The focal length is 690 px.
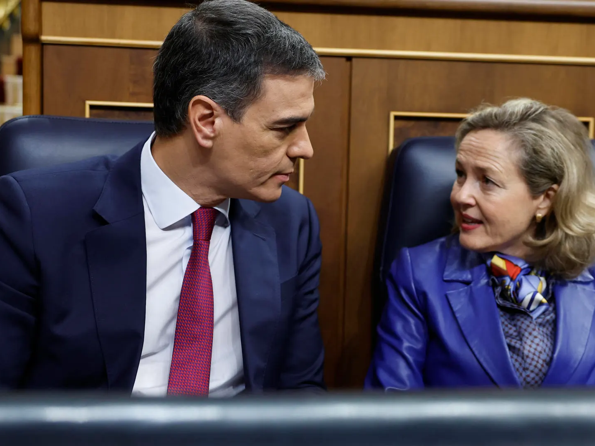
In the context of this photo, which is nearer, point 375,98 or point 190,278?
point 190,278

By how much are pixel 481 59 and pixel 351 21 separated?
338 mm

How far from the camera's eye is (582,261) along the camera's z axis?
1444 millimetres

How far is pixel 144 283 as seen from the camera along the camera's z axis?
118 centimetres

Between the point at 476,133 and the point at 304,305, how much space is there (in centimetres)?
53

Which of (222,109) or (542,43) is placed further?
(542,43)

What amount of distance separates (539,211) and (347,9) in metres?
0.66

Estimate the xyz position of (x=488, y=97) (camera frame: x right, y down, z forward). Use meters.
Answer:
(0.48, -0.32, 1.73)

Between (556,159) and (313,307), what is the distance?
600mm

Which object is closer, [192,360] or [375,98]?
[192,360]

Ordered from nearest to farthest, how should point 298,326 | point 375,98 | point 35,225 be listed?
point 35,225, point 298,326, point 375,98

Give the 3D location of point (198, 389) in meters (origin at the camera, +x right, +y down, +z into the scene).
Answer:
(-0.17, 0.28, 1.17)

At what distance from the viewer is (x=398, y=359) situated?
1403 mm

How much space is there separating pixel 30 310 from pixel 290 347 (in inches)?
19.9

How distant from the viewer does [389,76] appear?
1703 mm

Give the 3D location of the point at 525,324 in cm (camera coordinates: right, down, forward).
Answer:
(48, 21, 142)

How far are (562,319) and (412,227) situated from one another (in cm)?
37

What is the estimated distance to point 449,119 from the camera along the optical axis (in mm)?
1740

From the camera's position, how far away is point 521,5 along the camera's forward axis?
65.7 inches

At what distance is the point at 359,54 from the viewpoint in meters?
1.68

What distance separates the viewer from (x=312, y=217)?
4.80 feet

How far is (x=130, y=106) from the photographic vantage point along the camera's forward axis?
1.66 m

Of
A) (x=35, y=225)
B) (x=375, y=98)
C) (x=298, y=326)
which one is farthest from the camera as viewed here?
(x=375, y=98)
